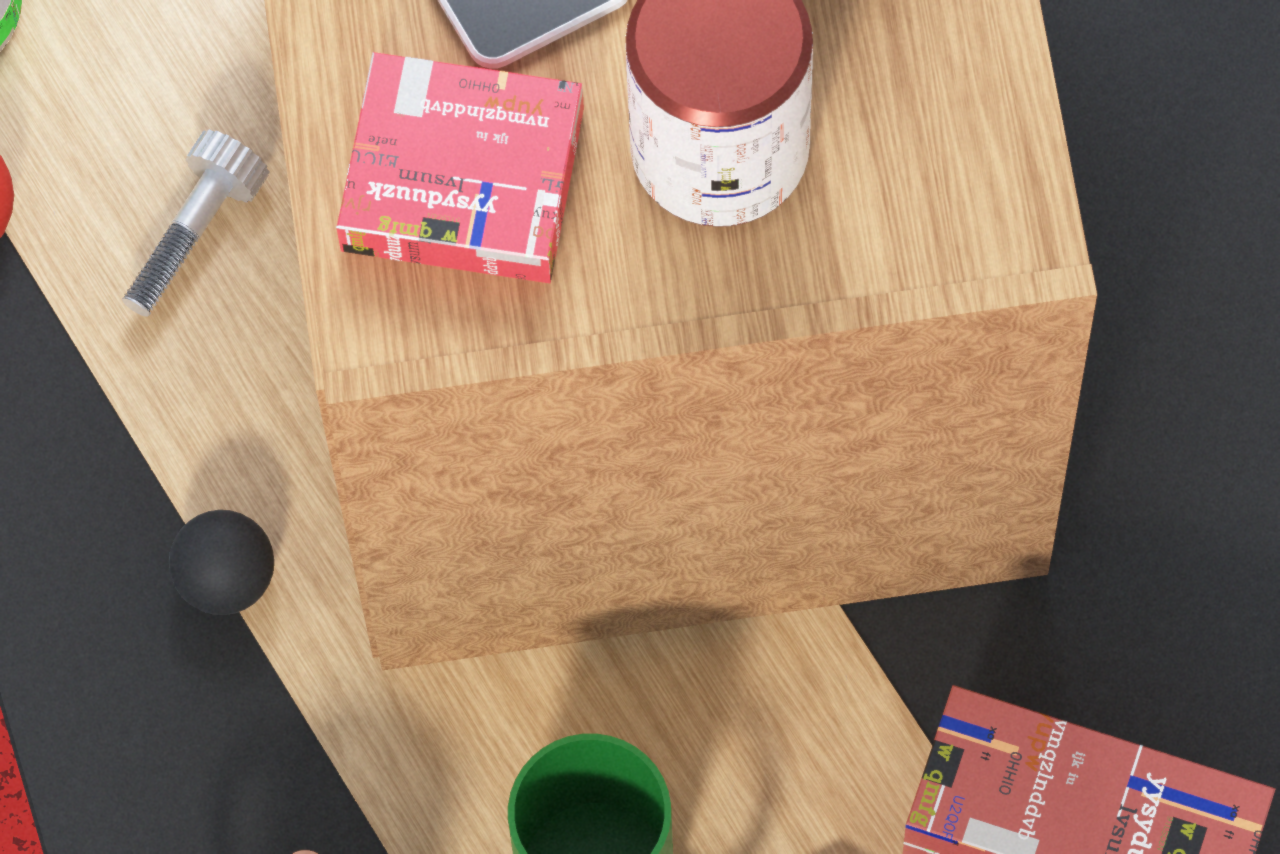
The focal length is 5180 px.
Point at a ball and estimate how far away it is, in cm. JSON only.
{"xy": [221, 562], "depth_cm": 240.8}
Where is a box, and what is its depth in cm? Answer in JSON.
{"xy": [461, 167], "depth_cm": 211.4}
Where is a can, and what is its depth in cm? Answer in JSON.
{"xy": [719, 104], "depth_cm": 203.1}
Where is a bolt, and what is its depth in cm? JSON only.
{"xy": [215, 183], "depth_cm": 249.9}
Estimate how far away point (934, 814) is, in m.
2.305
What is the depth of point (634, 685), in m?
2.434
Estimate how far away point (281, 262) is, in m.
2.513
